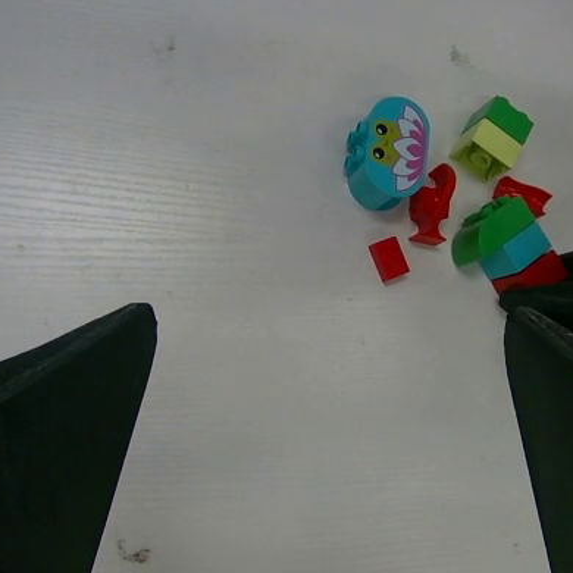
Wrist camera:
Assuming the gripper stays put, which way should the green lego near column 507, row 215 be moved to align with it? Answer left or right. Answer: Left
Say left or right: where is the red lego near column 429, row 206 relative to the gripper in the picture? Answer: Right
Is it true that advancing the gripper 320 millimetres would make its fingertips overshoot the red lego near column 429, row 206? Return a boolean. Answer: True
Is advancing the gripper 67 millimetres too little to take its fingertips up to the green lego near column 507, row 215? Return a boolean. Answer: True
